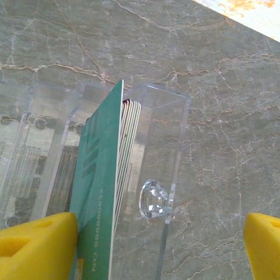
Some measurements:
How much space is there between your fingertips and the credit cards at (103, 192) (m)? Digits only. 0.028
